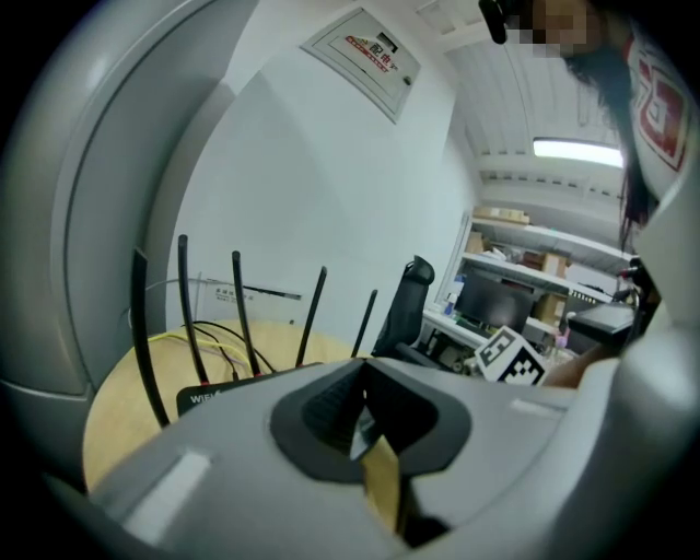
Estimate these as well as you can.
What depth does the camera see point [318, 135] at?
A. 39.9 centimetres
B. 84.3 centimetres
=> A
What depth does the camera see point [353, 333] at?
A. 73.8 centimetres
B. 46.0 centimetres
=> A
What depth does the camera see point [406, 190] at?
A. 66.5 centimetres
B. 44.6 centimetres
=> A
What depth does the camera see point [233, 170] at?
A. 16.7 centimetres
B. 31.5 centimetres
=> B
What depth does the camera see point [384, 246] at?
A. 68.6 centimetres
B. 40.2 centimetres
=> A
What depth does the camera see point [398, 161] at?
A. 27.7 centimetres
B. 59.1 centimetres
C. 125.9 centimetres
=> B
